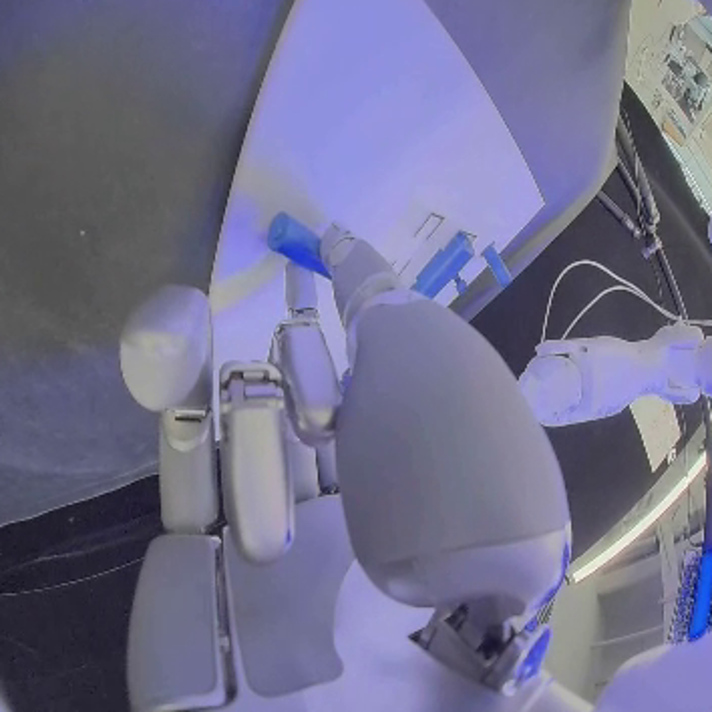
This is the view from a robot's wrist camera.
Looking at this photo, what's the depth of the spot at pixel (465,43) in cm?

7.9

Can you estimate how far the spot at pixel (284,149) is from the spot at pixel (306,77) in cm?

2.4

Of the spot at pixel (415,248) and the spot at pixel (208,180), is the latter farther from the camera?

Nope

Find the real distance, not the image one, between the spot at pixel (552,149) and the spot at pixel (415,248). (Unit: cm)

17.8

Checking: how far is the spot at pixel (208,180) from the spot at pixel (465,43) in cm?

11.5

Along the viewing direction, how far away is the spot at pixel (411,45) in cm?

7.3

